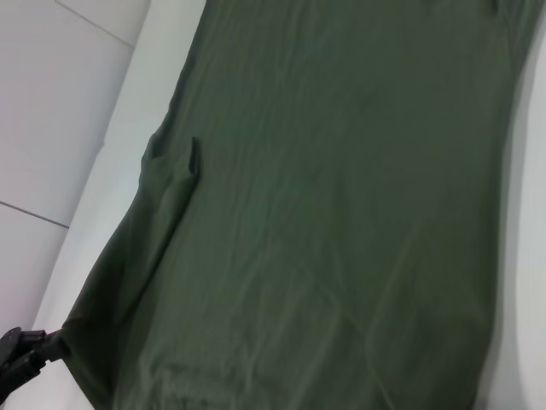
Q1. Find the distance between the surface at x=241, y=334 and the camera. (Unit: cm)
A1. Around 36.3 centimetres.

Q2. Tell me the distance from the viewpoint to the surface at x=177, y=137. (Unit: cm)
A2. Around 63.3 centimetres.

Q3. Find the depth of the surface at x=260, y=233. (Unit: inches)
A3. Around 15.5 inches.

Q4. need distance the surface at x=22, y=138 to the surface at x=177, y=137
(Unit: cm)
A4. Around 42.9 centimetres.

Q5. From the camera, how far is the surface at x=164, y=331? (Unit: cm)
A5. Around 46.0 centimetres.

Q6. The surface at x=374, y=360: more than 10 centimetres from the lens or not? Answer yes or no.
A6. Yes.

